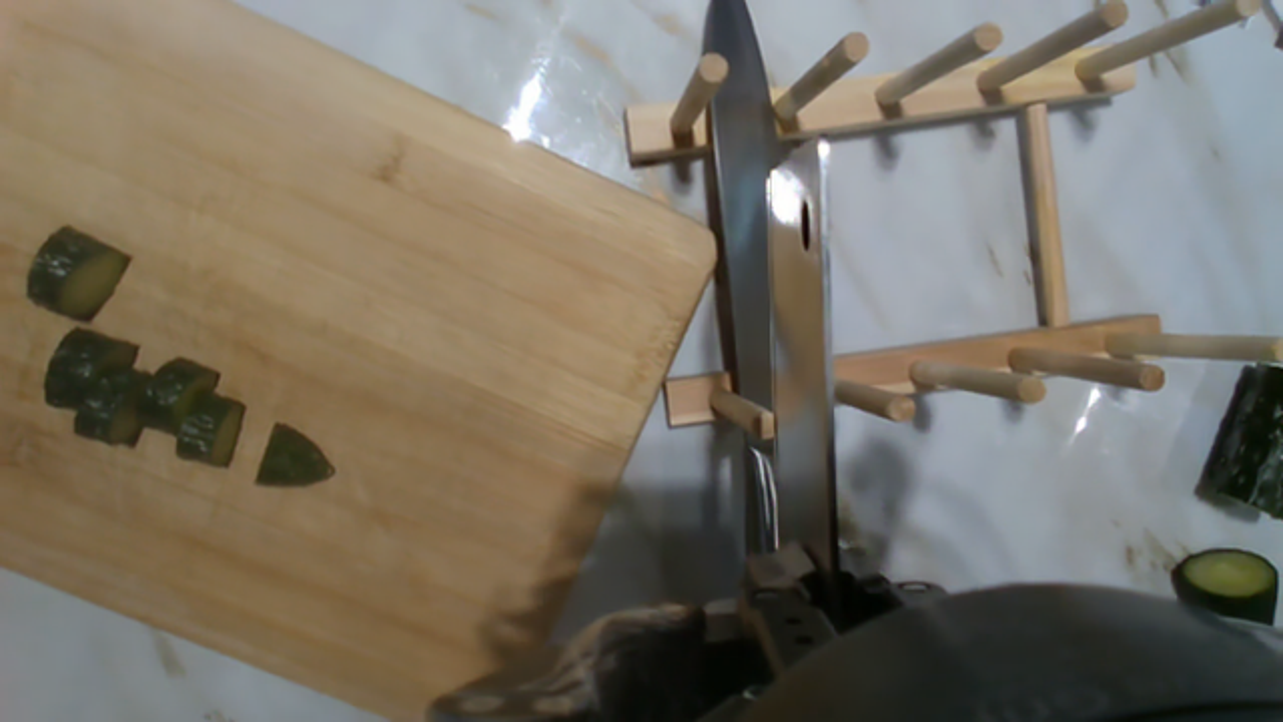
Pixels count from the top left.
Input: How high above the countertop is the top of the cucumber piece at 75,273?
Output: Its top is 47 mm up.
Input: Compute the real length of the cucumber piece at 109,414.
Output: Roughly 25 mm.
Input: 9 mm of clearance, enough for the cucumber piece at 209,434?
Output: no
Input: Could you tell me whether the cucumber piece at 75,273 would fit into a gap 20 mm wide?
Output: no
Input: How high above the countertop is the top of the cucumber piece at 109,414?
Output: It reaches 43 mm.
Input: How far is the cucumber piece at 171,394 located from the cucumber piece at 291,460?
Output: It's about 47 mm.
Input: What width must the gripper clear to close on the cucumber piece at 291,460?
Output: Something like 19 mm.
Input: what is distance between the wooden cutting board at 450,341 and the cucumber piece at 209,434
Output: Straight line: 92 mm.
